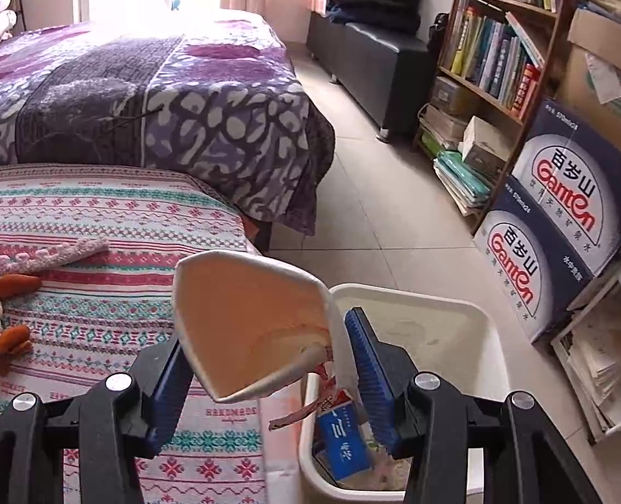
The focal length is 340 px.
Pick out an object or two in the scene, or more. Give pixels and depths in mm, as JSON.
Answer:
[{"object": "squashed paper cup", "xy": [248, 321], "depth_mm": 98}, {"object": "white bin", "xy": [456, 310], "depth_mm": 379}, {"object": "patterned cushion", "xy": [116, 310], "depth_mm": 286}]

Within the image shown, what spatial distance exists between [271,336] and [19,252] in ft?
1.255

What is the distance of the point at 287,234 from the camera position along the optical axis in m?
0.801

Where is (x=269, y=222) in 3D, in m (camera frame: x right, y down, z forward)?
(-0.084, -0.060, 0.693)

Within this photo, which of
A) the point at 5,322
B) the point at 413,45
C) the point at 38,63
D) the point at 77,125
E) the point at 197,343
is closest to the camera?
the point at 197,343

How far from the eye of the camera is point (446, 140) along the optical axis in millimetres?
1022

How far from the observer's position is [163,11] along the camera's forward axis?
1.849 metres

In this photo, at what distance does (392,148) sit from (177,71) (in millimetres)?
902

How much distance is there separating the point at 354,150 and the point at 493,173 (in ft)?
1.666

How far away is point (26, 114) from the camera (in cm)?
39.8

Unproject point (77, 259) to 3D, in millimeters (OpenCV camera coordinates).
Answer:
(-252, 12, 305)

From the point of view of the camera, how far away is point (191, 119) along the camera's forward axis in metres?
0.481

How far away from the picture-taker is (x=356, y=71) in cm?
136.7

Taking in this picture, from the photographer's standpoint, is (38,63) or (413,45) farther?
(413,45)

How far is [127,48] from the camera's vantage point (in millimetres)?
650

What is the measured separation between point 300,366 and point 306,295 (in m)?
0.021

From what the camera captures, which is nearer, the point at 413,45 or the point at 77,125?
the point at 77,125

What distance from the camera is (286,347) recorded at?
9.7 cm
